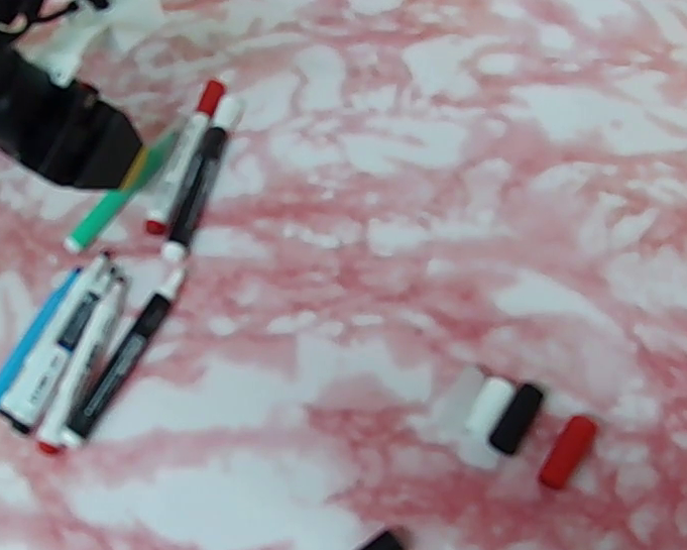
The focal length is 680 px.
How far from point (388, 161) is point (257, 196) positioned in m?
0.092

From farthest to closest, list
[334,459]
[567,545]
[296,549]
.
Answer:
[334,459]
[296,549]
[567,545]

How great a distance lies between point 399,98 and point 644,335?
24.3 cm

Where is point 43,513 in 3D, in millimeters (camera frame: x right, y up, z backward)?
(-185, -146, -369)

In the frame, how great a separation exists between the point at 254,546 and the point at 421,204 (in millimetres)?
231

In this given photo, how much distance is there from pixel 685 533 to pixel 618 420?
7.3 cm

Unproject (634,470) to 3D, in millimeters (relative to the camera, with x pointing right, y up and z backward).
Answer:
(152, -98, -313)

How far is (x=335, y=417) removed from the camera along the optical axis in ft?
1.199

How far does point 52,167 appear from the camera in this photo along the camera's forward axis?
0.380 meters

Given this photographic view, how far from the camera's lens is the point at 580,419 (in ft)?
1.056

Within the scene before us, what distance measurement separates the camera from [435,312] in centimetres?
38.6

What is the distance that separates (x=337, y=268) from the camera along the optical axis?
1.365 ft

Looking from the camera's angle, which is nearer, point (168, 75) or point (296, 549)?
point (296, 549)

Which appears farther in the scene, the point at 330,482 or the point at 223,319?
the point at 223,319

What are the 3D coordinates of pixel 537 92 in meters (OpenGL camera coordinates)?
(0.140, 0.132, -0.458)

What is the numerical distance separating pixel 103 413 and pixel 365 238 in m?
0.198

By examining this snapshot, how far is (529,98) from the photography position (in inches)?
17.97

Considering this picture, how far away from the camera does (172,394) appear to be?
0.395 m

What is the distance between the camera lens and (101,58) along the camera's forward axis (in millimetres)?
606

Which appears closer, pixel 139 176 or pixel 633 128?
pixel 633 128

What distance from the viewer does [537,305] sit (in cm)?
37.5

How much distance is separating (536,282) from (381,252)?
96 mm

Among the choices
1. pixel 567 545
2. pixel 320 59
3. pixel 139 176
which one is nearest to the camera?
pixel 567 545
